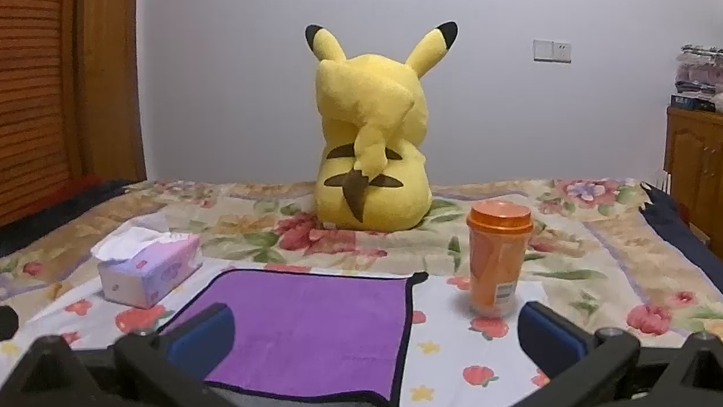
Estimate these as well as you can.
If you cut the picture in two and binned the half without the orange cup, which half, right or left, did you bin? left
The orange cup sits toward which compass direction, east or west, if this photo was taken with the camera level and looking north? east
